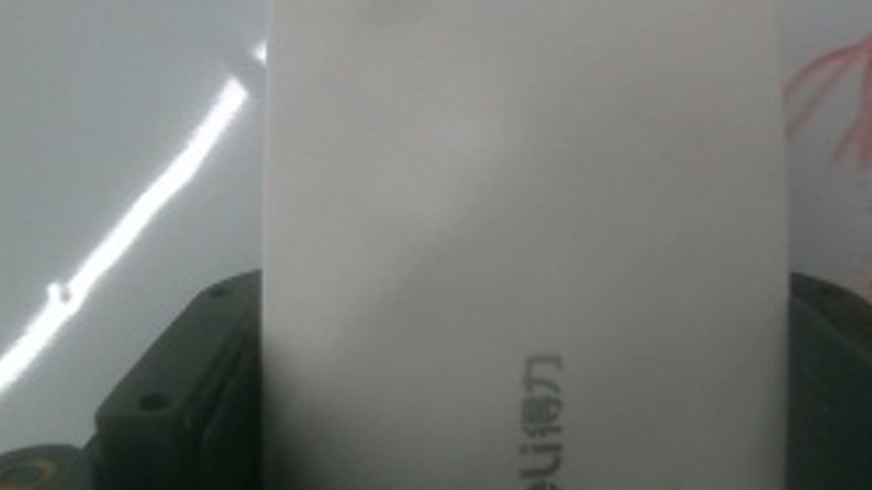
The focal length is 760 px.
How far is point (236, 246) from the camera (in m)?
0.122
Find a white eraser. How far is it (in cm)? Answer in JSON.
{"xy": [523, 152], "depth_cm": 8.5}
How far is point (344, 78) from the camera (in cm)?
8.4
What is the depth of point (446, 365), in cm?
8.3
